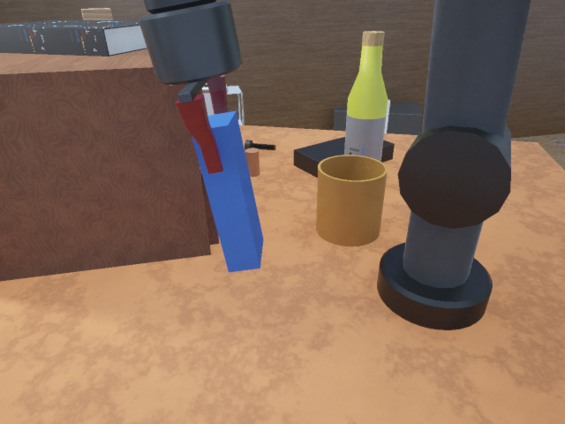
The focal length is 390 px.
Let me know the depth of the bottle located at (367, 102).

0.569 metres

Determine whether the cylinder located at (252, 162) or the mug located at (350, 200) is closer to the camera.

The mug

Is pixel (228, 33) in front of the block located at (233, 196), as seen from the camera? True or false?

True

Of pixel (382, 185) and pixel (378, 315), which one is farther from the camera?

Pixel (382, 185)

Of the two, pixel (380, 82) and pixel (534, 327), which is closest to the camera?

Pixel (534, 327)

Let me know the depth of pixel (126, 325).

0.380 metres

